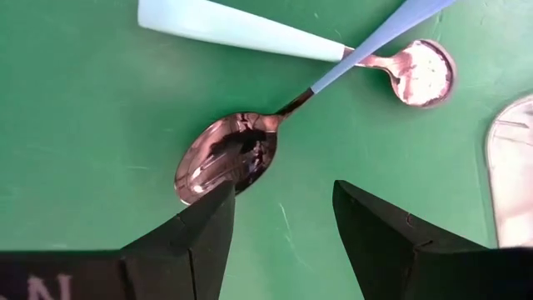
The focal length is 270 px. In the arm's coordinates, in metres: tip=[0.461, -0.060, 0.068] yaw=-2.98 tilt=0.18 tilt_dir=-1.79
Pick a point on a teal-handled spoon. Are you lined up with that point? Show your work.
Teal-handled spoon: at (291, 42)
Spot straight below the gripper: (275, 158)
Error right in the image ≈ 0.007 m
Error up in the image ≈ 0.067 m
Image right, in the arm's axes = (cos(yaw), sin(yaw)) = (cos(-2.98), sin(-2.98)) = (-0.987, -0.161)
Image up, in the arm's axes = (-sin(yaw), cos(yaw)) = (0.161, -0.987)
Move = error right × image right + error up × image up = 0.007 × (-0.987, -0.161) + 0.067 × (0.161, -0.987) = (0.004, -0.067) m
Goal = tip + move = (0.461, -0.060) + (0.004, -0.067) = (0.465, -0.127) m
Length of the move = √(0.004² + (-0.067)²) = 0.067 m
Lined up (within 0.02 m)? 0.067 ≥ 0.02, so no
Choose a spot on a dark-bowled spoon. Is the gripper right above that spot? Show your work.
Dark-bowled spoon: at (229, 162)
Spot straight below the gripper: (275, 158)
Error right in the image ≈ -0.027 m
Error up in the image ≈ 0.003 m
Image right, in the arm's axes = (cos(yaw), sin(yaw)) = (cos(-2.98), sin(-2.98)) = (-0.987, -0.161)
Image up, in the arm's axes = (-sin(yaw), cos(yaw)) = (0.161, -0.987)
Move = error right × image right + error up × image up = -0.027 × (-0.987, -0.161) + 0.003 × (0.161, -0.987) = (0.027, 0.001) m
Goal = tip + move = (0.461, -0.060) + (0.027, 0.001) = (0.488, -0.059) m
Length of the move = √(0.027² + 0.001²) = 0.027 m
Lined up (within 0.02 m)? 0.027 ≥ 0.02, so no
